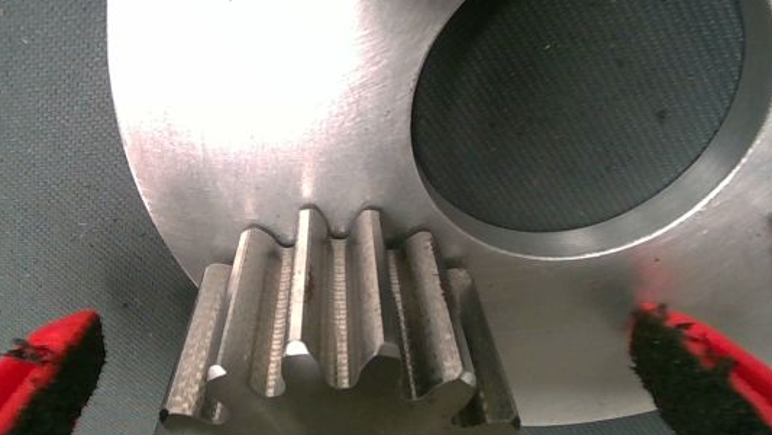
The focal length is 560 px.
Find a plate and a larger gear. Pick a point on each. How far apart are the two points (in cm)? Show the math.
Plate: at (271, 57), depth ≈ 7.5 cm
Larger gear: at (341, 398), depth ≈ 6.8 cm
Offset in the image plane ≈ 4.4 cm
Depth offset = 7.5 - 6.8 = 0.7 cm
Distance = √(offset in the image plane² + depth offset²) = √(4.4² + 0.7²) = 4.5 cm
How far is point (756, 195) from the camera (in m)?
0.084
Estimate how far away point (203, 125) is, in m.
0.081
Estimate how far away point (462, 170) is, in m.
0.090
